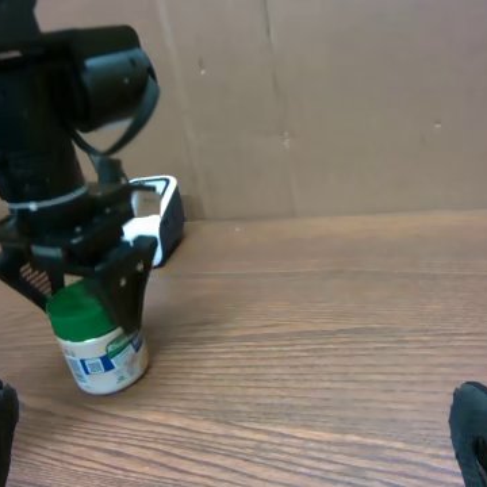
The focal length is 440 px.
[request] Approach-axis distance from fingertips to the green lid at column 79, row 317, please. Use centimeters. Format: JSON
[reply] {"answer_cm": 21.2}
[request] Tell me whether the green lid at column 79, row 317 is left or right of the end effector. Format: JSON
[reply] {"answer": "left"}
